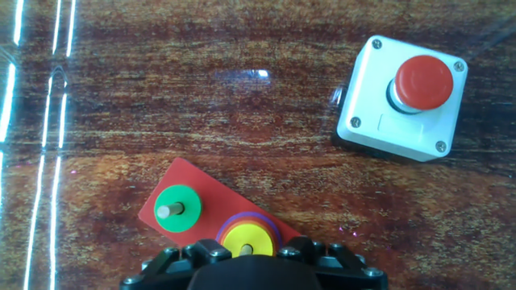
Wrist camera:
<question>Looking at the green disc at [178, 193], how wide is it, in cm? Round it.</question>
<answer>about 3 centimeters</answer>
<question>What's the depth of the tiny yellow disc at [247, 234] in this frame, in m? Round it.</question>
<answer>about 0.26 meters</answer>
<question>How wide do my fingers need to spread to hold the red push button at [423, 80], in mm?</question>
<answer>about 33 millimeters</answer>
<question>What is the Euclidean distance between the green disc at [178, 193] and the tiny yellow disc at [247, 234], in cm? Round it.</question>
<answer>about 6 centimeters</answer>
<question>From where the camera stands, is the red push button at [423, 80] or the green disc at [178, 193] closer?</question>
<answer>the red push button</answer>
